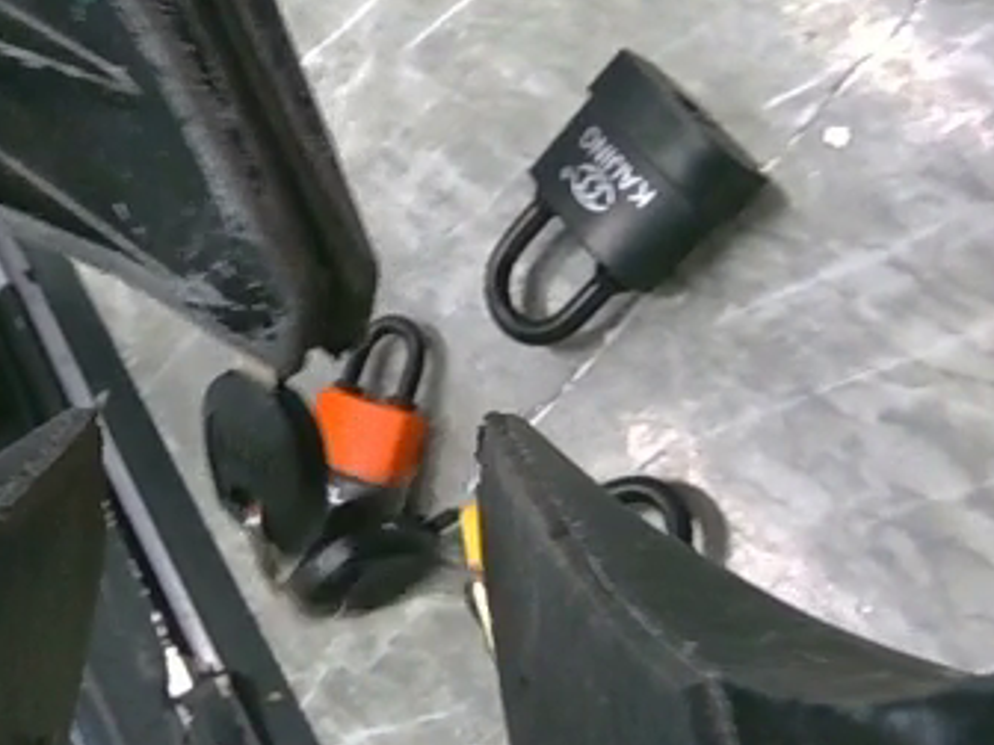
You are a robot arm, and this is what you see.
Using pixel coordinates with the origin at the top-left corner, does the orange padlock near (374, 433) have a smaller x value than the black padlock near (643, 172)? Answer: yes
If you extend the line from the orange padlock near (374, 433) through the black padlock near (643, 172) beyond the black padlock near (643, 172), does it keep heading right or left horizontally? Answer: right
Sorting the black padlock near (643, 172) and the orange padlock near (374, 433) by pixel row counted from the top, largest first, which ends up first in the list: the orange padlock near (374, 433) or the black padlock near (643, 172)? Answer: the orange padlock
